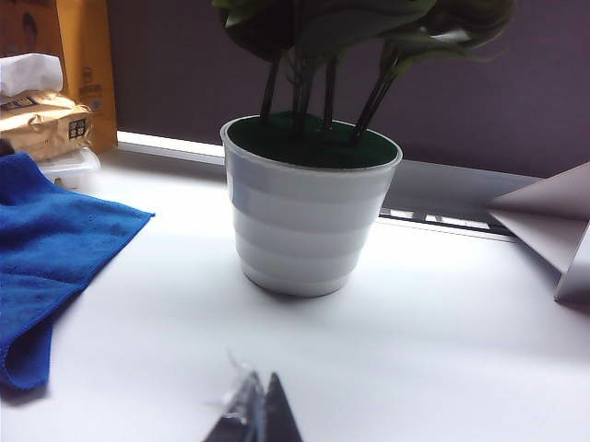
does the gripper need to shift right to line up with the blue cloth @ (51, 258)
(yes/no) No.
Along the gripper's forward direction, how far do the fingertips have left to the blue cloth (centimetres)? ~25.7 cm.
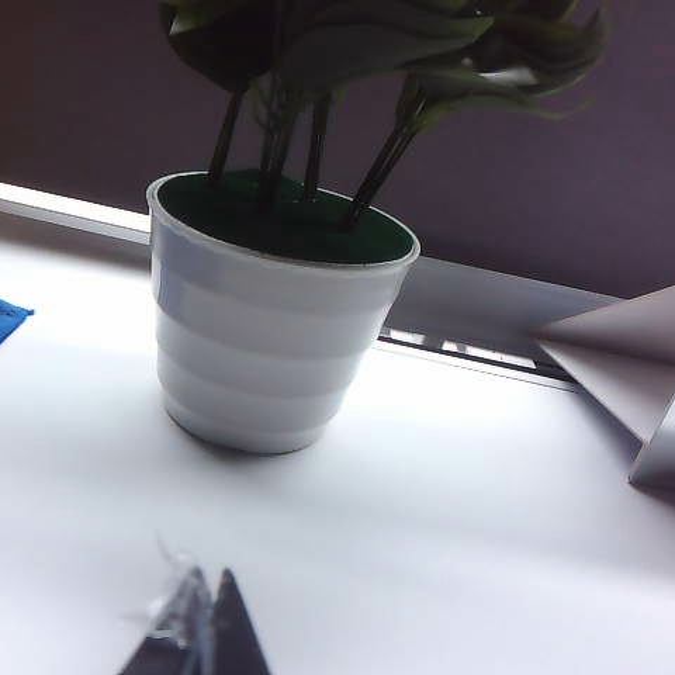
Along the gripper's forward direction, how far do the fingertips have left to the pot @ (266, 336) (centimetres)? ~22.9 cm.
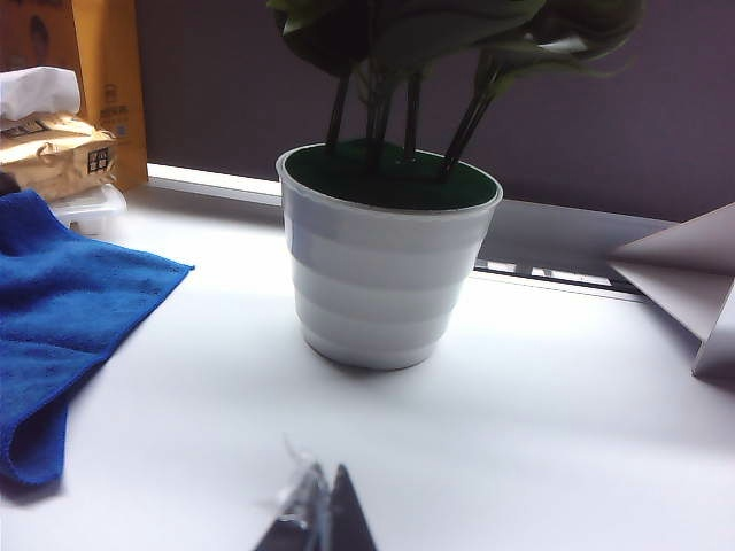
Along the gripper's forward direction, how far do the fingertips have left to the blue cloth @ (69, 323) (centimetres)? ~25.5 cm.
